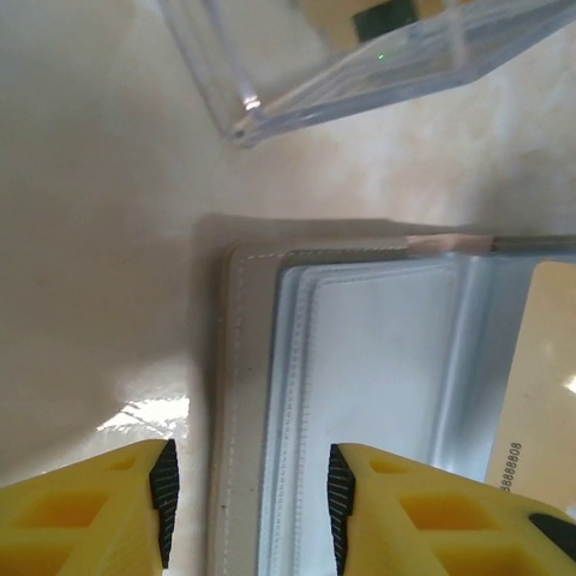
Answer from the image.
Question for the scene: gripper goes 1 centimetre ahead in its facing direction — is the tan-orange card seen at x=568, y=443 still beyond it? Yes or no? yes
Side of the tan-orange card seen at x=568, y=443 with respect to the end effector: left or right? right
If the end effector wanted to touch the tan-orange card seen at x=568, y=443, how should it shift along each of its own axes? right: 9.1 cm; down: 2.6 cm; forward: 3.3 cm
